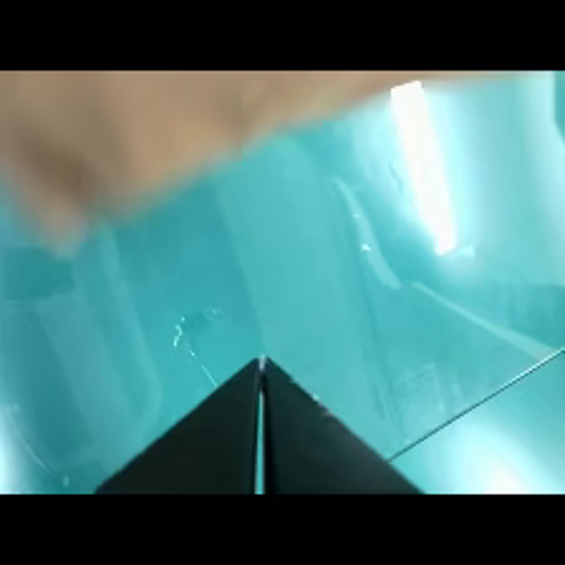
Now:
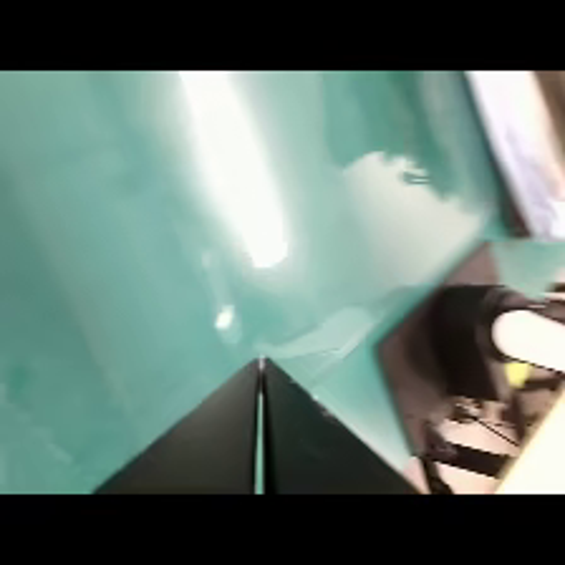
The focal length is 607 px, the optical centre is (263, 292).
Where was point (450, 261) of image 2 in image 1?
out of view
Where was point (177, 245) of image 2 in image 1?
[395, 219]
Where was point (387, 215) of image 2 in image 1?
out of view
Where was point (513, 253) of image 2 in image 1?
out of view
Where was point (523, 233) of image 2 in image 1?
out of view
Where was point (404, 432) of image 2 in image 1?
out of view
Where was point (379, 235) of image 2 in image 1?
out of view
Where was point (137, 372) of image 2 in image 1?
[337, 339]
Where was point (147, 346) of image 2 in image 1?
[351, 316]
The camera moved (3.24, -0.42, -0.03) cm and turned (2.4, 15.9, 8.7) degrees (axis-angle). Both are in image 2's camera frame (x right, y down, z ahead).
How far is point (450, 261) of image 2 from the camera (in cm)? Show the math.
In image 1: out of view, so can't triangulate
Depth ~ 80.1 cm
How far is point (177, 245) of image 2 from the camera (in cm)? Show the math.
In image 1: (395, 219)
Lens distortion: small
With the camera's turn undone = (395, 219) rotated by (-2.4, -15.9, -8.7) degrees = (215, 240)
Disparity in x = 215 - 177 = 38 px
Pixels from centre = 215 - 263 = -48 px
Depth = (focal length * move right - pixels from centre * move ahead) / disparity = (607 * 3.24 - (-48) * (-0.03)) / 38 = (1966.68 - 1.44) / 38 = 1965.24 / 38 = 51.7 cm
